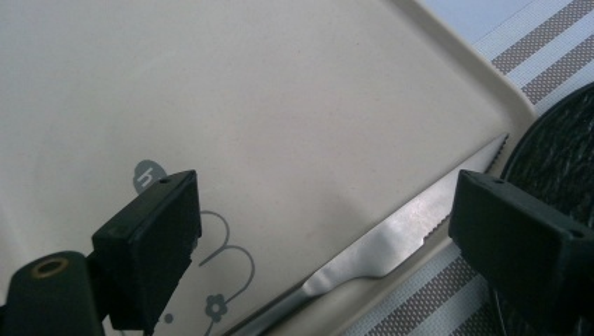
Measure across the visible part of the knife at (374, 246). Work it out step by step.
Actual size ≈ 2.1 cm
Edges: (365, 233), (391, 269)
Size in pixels = √((391 - 365)² + (269 - 233)²) = 44 px
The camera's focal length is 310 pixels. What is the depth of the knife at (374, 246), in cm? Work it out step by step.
Depth = focal length × actual size / size in pixels = 310 × 2.1 / 44 = 14.8 cm
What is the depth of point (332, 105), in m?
0.17
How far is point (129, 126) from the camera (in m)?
0.18
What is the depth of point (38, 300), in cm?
5.1
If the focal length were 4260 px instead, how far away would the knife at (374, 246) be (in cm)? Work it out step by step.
Depth = focal length × actual size / size in pixels = 4260 × 2.1 / 44 = 203.3 cm
